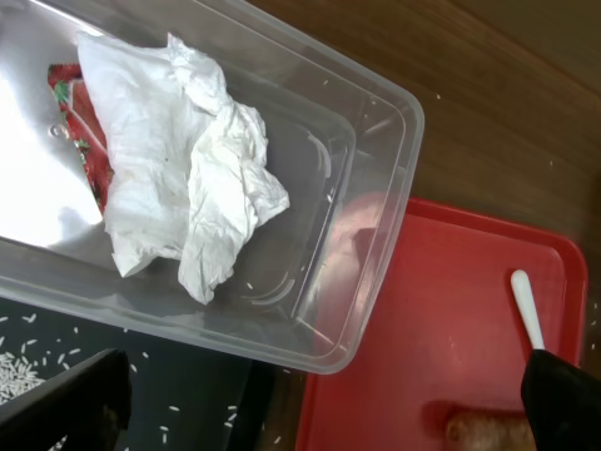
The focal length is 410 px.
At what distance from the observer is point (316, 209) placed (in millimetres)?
341

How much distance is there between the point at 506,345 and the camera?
0.395 meters

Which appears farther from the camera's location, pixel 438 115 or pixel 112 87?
pixel 438 115

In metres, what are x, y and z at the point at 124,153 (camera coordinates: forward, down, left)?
(0.278, -0.048, 0.116)

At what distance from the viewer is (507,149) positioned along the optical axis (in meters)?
0.405

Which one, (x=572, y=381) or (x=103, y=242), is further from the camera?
(x=103, y=242)

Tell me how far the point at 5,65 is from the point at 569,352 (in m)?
0.556

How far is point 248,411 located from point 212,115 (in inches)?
9.03

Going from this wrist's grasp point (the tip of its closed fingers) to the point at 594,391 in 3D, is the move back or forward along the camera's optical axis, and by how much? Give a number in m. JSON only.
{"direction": "back", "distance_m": 0.027}

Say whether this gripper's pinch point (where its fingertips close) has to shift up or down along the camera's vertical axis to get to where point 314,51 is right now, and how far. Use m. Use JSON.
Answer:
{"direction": "up", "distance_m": 0.139}

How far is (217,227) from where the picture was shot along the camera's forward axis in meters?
0.291

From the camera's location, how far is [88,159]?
0.279m

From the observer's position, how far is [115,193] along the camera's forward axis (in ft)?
0.899

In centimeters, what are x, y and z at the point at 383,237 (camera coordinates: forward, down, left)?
(25.3, 0.7, -5.3)

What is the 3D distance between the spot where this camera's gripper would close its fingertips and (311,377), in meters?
0.256

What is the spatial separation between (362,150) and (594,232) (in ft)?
1.016

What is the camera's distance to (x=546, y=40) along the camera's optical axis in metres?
0.404

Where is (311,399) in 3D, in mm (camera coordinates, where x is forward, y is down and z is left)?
(337, 144, -9)

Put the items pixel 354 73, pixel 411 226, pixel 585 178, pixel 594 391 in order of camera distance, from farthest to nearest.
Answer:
pixel 585 178, pixel 411 226, pixel 354 73, pixel 594 391

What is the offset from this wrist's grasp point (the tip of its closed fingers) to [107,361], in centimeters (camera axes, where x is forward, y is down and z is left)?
(-0.5, -0.5, 4.7)

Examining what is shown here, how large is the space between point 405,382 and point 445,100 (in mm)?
269

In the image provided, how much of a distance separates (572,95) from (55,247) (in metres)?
0.520

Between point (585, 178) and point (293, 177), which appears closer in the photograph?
point (293, 177)

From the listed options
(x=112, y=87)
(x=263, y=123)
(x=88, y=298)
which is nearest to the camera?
(x=88, y=298)

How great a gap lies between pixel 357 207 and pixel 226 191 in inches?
3.83

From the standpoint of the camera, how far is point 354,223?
301 mm

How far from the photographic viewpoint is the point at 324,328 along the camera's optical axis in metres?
0.275
